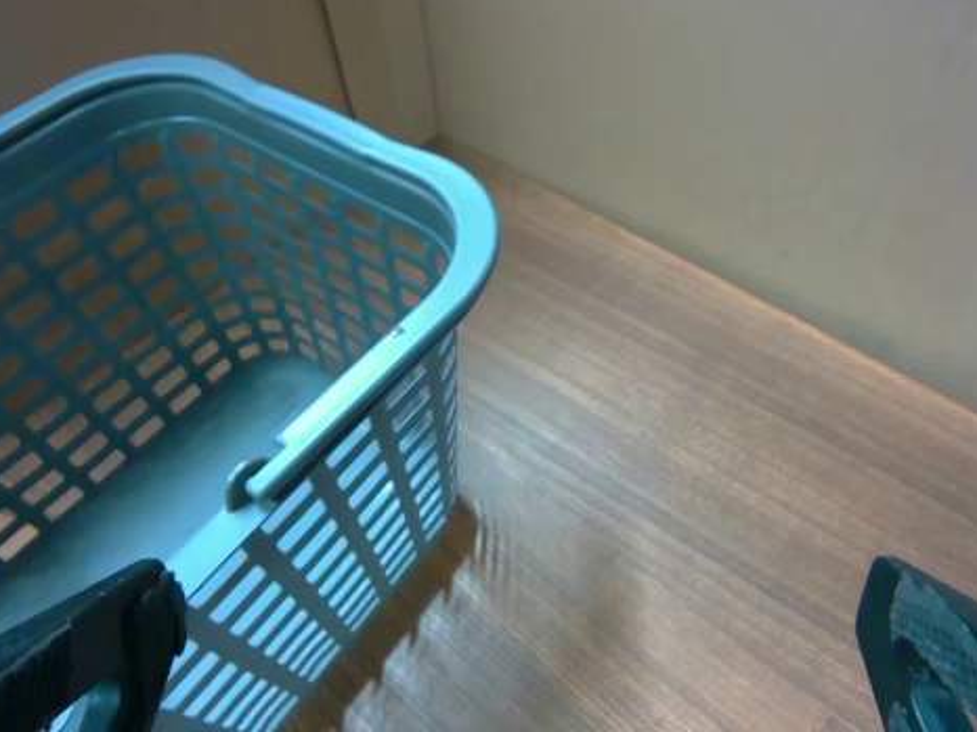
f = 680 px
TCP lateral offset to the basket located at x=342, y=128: 9.2 cm to the left
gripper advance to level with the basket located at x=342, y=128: 29.5 cm
